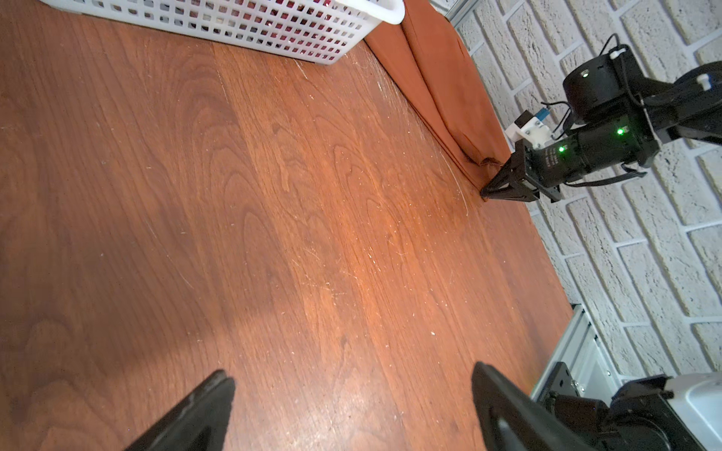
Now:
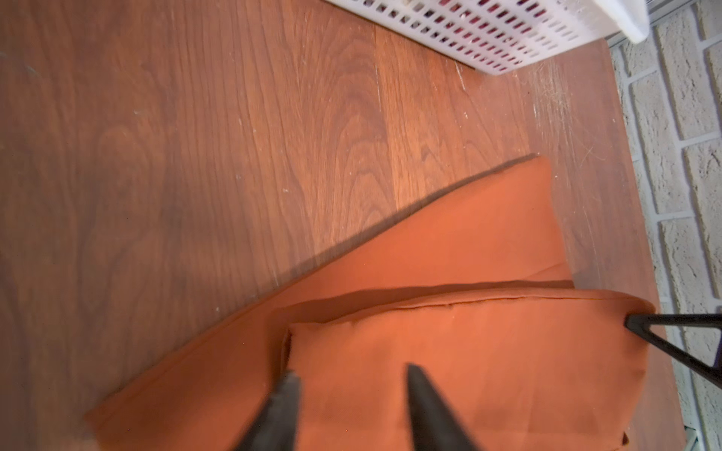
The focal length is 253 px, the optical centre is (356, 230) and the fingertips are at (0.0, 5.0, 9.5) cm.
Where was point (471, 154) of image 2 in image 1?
[322, 124]
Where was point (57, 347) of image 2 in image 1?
out of view
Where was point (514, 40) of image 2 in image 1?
[319, 35]
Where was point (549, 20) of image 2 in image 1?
[330, 17]
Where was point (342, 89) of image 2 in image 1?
[188, 91]
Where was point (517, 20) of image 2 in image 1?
[308, 21]
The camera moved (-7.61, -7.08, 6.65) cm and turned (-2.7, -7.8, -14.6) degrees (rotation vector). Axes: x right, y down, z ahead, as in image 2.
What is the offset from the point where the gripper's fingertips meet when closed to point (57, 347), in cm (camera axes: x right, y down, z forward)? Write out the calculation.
In image 1: out of view, so can't triangulate
Depth by eye ≈ 9.8 cm
Right of the camera ≈ -11.6 cm
Down from the camera ≈ 4.3 cm
From the fingertips = (right, down, depth) - fingertips = (-11.6, 4.3, 9.8) - (0.0, 5.0, 9.5) = (-11.6, -0.7, 0.3) cm
Is that point where the fingertips would close? no
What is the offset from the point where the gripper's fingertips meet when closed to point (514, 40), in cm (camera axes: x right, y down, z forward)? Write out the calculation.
In image 1: (319, 35)
Lens distortion: small
Corrected for the turn = (319, 35) rotated by (2.7, 7.8, 14.6) degrees = (406, 16)
Disparity in x = 406 - 514 = -108 px
Pixels from centre = 406 - 356 = 50 px
Depth = (focal length · move right - pixels from centre · move ahead) / disparity = (253 · (-7.61) - 50 · 6.65) / (-108) = (-1925.33 - 332.5) / (-108) = -2257.83 / (-108) = 20.9 cm
Right of the camera ≈ 13.1 cm
Down from the camera ≈ -14.8 cm
From the fingertips = (right, down, depth) - fingertips = (13.1, -14.8, 20.9) - (0.0, 5.0, 9.5) = (13.1, -19.8, 11.4) cm
Is that point where the fingertips would close? no
